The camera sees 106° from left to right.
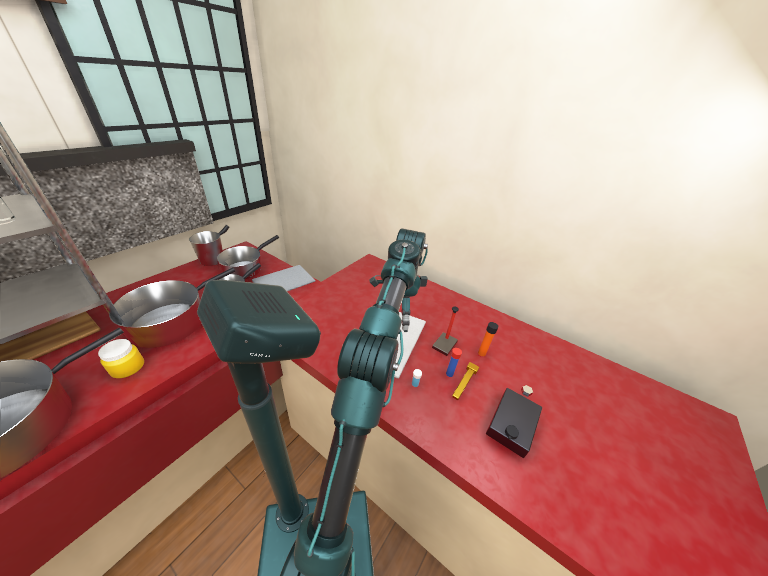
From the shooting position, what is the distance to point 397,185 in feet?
5.414

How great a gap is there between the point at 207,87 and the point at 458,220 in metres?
1.591

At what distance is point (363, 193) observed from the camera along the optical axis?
5.971 ft

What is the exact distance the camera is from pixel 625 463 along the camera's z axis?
879 mm

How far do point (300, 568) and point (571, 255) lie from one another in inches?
55.30

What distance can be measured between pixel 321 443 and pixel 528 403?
43.69 inches

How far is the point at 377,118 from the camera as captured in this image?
1.539 m

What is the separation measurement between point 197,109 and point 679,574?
260.5cm

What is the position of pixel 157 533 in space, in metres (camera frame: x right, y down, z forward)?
(-1.065, 1.155, 1.369)

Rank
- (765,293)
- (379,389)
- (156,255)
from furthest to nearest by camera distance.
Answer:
1. (156,255)
2. (765,293)
3. (379,389)

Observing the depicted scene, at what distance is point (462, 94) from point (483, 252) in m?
0.727

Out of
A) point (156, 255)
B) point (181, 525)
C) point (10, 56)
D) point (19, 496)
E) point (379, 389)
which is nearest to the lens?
point (379, 389)

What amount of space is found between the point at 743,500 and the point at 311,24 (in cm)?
251.8

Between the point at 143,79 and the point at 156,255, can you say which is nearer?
the point at 143,79

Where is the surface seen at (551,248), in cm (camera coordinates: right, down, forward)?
(76.2, -18.0, 132.4)

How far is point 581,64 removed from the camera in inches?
39.55

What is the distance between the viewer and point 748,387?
1.132m

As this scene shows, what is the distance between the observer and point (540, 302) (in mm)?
1467

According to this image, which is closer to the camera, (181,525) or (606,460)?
(606,460)

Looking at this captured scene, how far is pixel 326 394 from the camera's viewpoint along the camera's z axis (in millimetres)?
1233

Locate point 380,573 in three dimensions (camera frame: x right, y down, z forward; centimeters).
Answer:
(-1.6, 129.4, 131.9)

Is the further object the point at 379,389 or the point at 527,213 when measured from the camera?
the point at 527,213

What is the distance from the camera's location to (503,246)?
145.0cm
